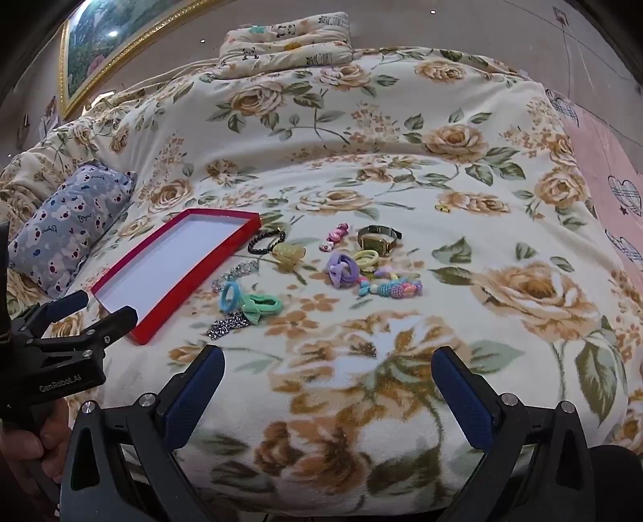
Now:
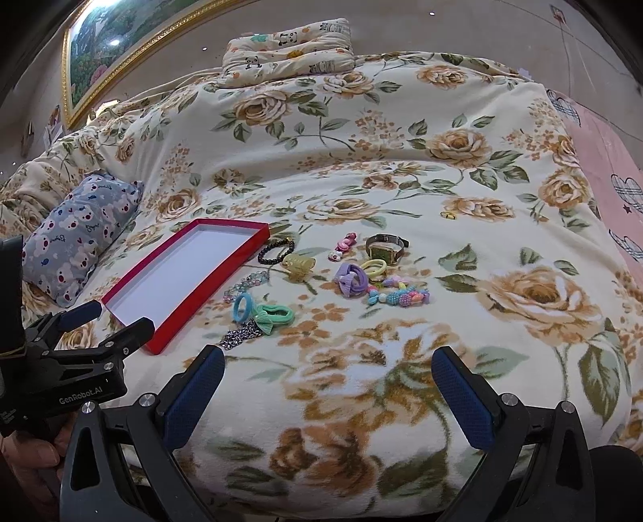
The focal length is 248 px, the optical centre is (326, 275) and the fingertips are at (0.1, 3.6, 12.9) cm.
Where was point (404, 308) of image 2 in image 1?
[395, 300]
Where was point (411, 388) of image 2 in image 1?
[403, 381]
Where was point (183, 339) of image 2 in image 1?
[170, 329]
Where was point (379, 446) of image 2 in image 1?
[368, 442]
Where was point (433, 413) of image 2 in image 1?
[425, 408]
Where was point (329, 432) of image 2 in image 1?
[316, 426]
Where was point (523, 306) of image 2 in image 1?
[519, 301]
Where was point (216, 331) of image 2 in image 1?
[203, 320]
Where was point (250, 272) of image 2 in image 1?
[239, 262]
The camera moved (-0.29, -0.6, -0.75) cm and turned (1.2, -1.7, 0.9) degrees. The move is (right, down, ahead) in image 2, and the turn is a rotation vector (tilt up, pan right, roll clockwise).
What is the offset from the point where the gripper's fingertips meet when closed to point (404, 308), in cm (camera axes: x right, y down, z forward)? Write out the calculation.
Same point in image 1: (395, 300)
Lens distortion: small
With the camera's turn undone = (395, 300) rotated by (-1.2, 1.7, -0.9) degrees = (404, 304)
Shift in y = 304 − 308 = -4 px, too small to triangulate
Depth by eye ≈ 24.8 cm
Right of the camera ≈ 8.1 cm
Down from the camera ≈ 3.5 cm
From the fingertips = (right, down, depth) − fingertips = (8.1, 3.5, 24.8) − (0.1, 3.6, 12.9) = (8.0, -0.1, 11.9) cm
Would closing now pinch that exact spot? no
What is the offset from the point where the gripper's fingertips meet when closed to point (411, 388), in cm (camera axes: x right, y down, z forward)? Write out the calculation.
Same point in image 1: (403, 381)
Lens distortion: too large to triangulate
Depth by eye ≈ 17.2 cm
Right of the camera ≈ 6.7 cm
Down from the camera ≈ 8.8 cm
From the fingertips = (right, down, depth) − fingertips = (6.7, 8.8, 17.2) − (0.1, 3.6, 12.9) = (6.6, 5.2, 4.3) cm
Would closing now pinch that exact spot? no
